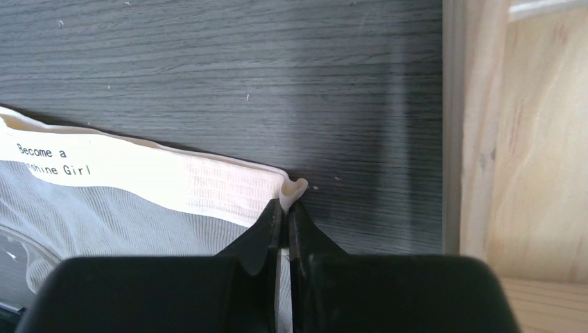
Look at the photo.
How much distance separates the camera from the spot at pixel (175,143)? Measure in cm. Round it.
around 16 centimeters
Give me the range from the camera to the spot at pixel (494,246). Measure in cm. Round it.
around 12 centimeters
The spot at pixel (304,198) or the spot at pixel (323,45): which one is nearer the camera?
the spot at pixel (323,45)
Work out how far the spot at pixel (548,211) is from the camera's viewpoint. Measure in cm. Round it.
around 11 centimeters
The spot at pixel (288,77) is how far from the camera? Measure in cm. Round it.
around 12 centimeters
